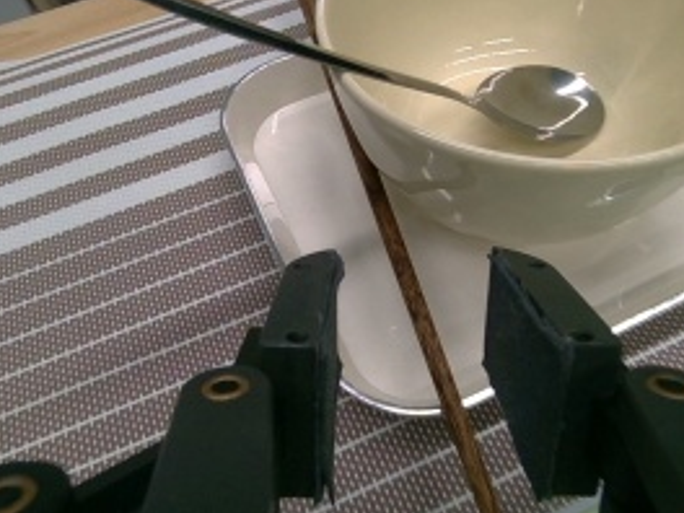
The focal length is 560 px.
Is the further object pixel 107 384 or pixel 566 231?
pixel 107 384

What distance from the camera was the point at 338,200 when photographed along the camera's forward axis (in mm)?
202

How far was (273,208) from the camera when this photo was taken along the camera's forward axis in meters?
0.197

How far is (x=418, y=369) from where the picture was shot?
16.6cm

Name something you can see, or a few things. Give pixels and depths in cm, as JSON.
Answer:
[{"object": "white square plate", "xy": [299, 148], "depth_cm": 21.7}, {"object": "brown chopstick", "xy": [376, 198], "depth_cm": 17.3}, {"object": "cream bowl", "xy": [594, 174], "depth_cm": 12.0}, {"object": "metal spoon", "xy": [537, 97], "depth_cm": 19.7}]

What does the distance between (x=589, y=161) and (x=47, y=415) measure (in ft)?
0.545

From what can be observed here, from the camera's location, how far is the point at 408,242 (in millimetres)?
190

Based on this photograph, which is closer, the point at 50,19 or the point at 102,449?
the point at 102,449

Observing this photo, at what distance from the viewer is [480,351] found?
0.167 m

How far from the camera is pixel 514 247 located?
185mm

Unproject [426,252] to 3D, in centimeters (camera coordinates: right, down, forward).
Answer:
(2.8, -0.1, 18.7)

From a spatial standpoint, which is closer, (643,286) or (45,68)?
(643,286)

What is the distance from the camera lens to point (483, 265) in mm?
182

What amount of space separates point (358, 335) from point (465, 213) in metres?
0.050

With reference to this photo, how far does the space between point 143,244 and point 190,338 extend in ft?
0.141

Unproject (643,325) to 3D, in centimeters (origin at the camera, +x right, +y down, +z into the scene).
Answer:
(9.1, 2.1, 16.7)

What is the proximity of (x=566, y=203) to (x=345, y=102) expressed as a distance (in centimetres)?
6.0

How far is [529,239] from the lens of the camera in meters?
0.159
